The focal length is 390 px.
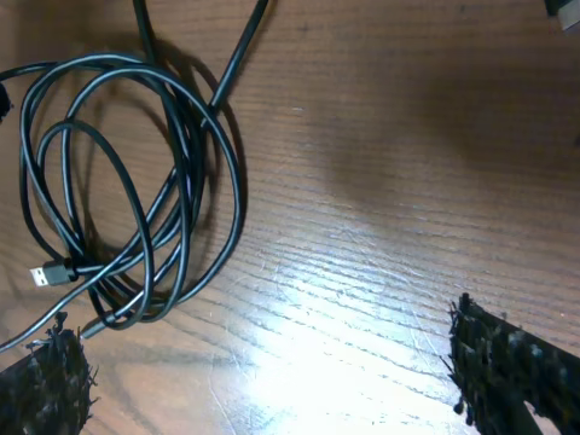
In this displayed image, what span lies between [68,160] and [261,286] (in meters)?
0.142

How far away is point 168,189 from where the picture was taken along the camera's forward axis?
20.2 cm

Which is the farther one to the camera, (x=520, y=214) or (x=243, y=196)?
(x=243, y=196)

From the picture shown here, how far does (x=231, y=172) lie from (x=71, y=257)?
122 millimetres

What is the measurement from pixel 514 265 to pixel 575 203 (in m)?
0.029

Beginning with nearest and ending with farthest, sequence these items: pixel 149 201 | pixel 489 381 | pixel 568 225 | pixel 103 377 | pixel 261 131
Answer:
1. pixel 489 381
2. pixel 568 225
3. pixel 261 131
4. pixel 149 201
5. pixel 103 377

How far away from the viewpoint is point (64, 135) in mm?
221

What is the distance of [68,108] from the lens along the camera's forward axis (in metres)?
0.229

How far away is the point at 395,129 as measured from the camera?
0.166m

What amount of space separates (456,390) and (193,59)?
181mm

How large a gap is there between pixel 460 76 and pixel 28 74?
0.253 meters

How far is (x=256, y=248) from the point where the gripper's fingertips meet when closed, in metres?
0.099

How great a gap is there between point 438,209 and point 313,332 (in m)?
0.078

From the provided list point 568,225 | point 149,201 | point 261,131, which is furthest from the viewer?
point 149,201

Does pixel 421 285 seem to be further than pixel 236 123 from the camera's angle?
No

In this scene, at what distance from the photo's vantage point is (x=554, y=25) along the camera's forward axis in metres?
0.145

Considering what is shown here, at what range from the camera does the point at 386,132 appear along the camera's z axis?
0.548 feet

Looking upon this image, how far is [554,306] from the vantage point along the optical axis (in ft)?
0.497

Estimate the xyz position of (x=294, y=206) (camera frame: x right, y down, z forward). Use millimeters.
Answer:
(2, -5, 184)

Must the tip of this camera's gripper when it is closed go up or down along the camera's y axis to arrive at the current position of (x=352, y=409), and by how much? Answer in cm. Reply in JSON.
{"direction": "down", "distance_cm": 5.3}

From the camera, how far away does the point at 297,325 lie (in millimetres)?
187

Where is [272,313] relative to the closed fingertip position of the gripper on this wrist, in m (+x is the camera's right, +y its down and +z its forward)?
(0.000, 0.012, 0.097)

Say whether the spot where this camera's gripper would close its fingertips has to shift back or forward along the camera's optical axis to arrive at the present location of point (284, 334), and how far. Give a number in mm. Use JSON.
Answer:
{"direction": "forward", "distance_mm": 96}

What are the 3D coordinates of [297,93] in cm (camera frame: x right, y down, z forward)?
(0.3, -5.6, 17.9)

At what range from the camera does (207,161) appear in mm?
198

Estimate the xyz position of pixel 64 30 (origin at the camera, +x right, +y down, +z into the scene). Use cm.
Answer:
(-13.7, -11.4, 22.6)

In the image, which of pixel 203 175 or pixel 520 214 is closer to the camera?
pixel 520 214
